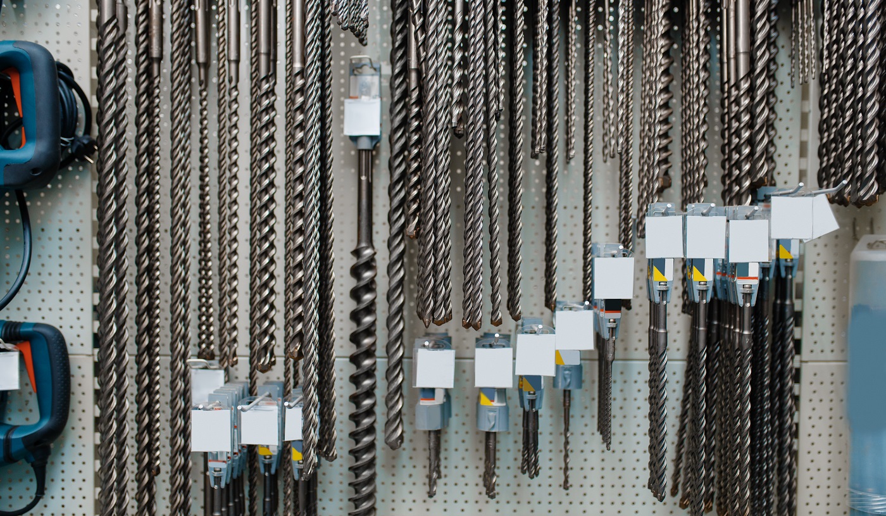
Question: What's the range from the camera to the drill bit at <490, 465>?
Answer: 872 mm.

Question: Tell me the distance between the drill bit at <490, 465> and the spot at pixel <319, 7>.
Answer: 667 mm.

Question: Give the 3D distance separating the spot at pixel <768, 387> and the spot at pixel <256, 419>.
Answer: 698 mm.

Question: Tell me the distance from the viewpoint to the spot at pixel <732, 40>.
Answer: 840 mm.

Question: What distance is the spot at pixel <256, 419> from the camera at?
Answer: 813 mm.

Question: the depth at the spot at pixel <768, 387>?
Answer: 858 mm.

